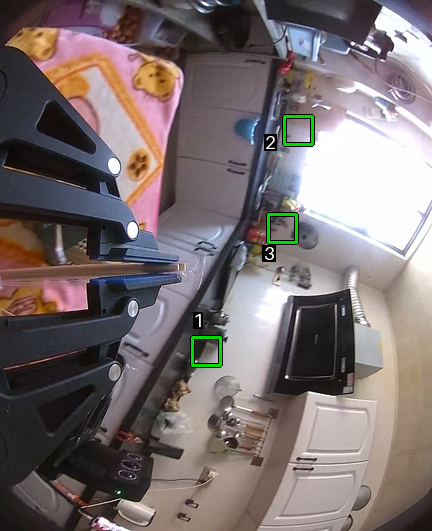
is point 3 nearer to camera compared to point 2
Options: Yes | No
No
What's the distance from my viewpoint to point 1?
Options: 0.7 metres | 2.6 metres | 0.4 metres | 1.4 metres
1.4 metres
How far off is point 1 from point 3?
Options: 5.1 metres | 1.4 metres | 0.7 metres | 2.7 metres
1.4 metres
